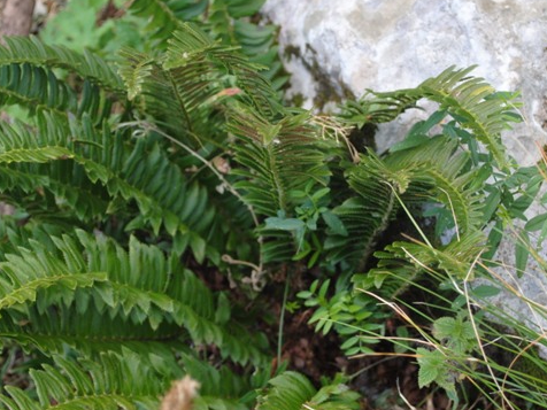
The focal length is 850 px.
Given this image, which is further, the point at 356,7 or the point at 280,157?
the point at 356,7

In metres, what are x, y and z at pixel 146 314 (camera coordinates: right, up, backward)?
(-0.42, -0.36, -2.78)

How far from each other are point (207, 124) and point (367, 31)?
0.65m

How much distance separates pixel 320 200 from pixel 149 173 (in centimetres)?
61

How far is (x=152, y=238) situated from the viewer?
127 inches

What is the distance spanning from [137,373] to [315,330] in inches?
26.1

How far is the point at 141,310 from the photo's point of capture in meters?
2.84

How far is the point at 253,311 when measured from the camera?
126 inches

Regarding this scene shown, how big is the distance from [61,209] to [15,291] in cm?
74

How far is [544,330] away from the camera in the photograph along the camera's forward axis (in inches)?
95.7

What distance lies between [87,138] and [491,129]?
1266mm

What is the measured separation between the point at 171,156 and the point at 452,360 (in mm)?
1269

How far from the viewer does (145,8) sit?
3.24 metres

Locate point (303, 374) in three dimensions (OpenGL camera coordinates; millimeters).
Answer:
(108, -607, -3010)

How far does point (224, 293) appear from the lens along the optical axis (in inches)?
120

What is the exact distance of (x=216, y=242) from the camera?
3164mm

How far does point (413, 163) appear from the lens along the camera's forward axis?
249cm

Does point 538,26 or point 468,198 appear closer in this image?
point 468,198

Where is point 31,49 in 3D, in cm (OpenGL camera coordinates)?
(-80, 51, -278)

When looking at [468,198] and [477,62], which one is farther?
[477,62]

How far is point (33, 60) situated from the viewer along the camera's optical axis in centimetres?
273
